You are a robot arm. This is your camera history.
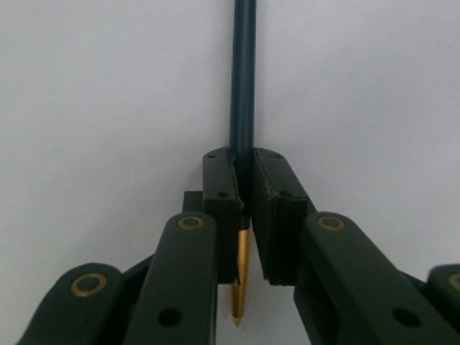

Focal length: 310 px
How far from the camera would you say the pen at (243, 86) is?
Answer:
8.8 centimeters
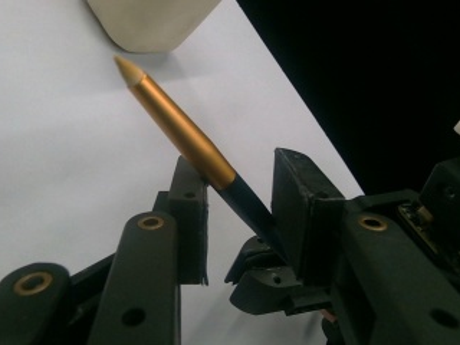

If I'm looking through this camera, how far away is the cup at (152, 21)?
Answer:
22.5 centimeters
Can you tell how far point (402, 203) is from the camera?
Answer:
16.9 centimeters
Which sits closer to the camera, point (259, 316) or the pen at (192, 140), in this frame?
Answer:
the pen at (192, 140)
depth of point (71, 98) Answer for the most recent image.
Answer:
19.8 centimeters
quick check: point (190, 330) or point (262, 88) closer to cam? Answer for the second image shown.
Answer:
point (190, 330)
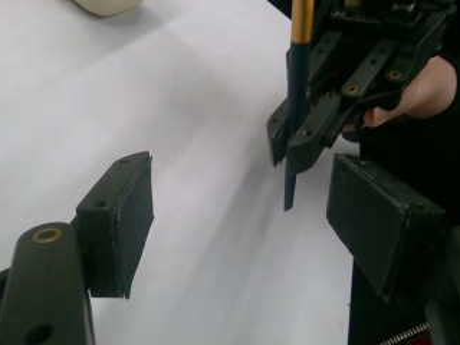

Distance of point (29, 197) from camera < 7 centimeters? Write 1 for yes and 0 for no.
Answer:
0
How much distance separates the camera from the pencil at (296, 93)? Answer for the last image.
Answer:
14.7 centimeters
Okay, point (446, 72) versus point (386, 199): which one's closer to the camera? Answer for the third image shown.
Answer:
point (386, 199)
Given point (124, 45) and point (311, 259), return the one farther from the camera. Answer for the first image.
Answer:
point (124, 45)
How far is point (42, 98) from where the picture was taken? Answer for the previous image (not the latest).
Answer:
18.3 centimeters
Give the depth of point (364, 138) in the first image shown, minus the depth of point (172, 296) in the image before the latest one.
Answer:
6.2 centimeters
